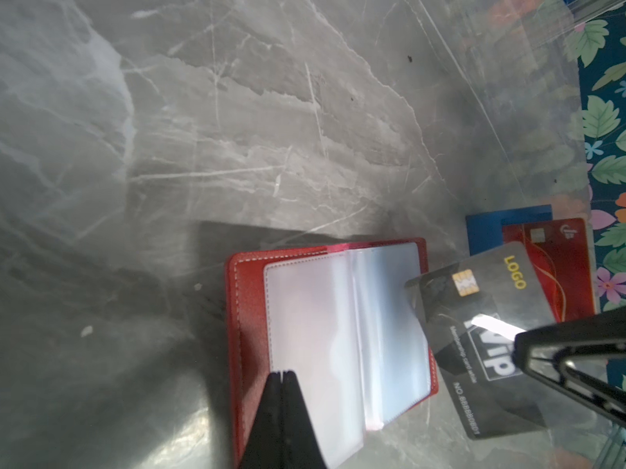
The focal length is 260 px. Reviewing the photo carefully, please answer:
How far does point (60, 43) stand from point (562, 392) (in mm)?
244

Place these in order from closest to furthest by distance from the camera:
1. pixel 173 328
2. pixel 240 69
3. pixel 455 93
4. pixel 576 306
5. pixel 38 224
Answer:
pixel 38 224 < pixel 173 328 < pixel 240 69 < pixel 576 306 < pixel 455 93

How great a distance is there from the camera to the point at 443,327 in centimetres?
15.2

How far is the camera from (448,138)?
244 millimetres

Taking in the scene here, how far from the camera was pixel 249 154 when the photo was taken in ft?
0.411

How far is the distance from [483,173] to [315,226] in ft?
0.729

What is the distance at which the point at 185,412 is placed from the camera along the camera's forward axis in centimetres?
10.0

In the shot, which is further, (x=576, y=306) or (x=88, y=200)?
(x=576, y=306)

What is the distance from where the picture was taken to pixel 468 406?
0.148m

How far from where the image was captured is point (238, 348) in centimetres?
10.1

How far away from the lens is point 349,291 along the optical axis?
14.2 cm

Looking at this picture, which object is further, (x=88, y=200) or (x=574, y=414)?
(x=574, y=414)

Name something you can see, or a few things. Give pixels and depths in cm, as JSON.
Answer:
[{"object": "red card", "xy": [565, 268], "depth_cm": 23.0}, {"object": "tray", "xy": [542, 156], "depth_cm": 39.8}, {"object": "dark card", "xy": [495, 312], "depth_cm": 14.5}]

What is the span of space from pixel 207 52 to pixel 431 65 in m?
0.197

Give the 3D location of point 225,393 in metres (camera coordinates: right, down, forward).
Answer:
(-0.039, 0.065, 0.110)

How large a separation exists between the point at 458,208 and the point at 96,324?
0.265 metres

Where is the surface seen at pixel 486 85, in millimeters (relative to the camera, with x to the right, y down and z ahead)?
(181, -148, 300)

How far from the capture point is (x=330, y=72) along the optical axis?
0.162 meters
